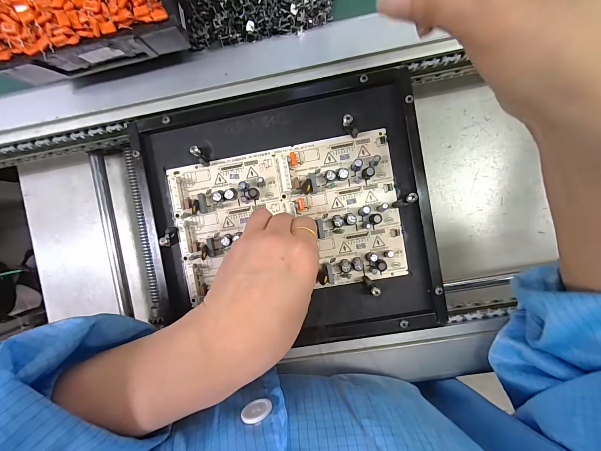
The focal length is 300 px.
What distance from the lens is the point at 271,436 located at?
0.547 feet

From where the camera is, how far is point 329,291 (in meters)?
0.281

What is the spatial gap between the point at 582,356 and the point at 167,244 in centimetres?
32.9

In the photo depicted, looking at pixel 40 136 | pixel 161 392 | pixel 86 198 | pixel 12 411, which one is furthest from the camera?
pixel 86 198

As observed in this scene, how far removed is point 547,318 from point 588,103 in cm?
15.3

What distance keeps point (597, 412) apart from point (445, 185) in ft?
0.859

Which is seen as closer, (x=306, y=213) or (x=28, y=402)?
(x=28, y=402)

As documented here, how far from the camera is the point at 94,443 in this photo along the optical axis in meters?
0.148

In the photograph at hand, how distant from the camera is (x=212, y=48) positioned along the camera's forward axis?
0.906 feet

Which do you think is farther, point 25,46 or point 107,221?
point 107,221

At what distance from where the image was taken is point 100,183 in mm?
360

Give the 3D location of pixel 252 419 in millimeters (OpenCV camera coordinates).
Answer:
(-30, 121, 180)

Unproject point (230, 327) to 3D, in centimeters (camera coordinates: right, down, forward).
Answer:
(-4.3, 6.3, 17.7)

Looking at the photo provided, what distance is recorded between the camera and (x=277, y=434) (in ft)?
0.549

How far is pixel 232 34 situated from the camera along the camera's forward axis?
0.887 ft

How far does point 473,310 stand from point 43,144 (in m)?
0.459

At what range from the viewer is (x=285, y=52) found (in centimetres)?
27.1

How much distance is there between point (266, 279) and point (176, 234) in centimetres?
14.6

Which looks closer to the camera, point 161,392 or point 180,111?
point 161,392

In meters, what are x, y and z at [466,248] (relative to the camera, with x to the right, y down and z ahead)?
(0.208, 0.029, 0.378)

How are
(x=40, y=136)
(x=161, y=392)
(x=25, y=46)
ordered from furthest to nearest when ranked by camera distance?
(x=40, y=136) → (x=25, y=46) → (x=161, y=392)

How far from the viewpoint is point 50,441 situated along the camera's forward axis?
13.8cm

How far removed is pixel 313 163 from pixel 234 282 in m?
0.144
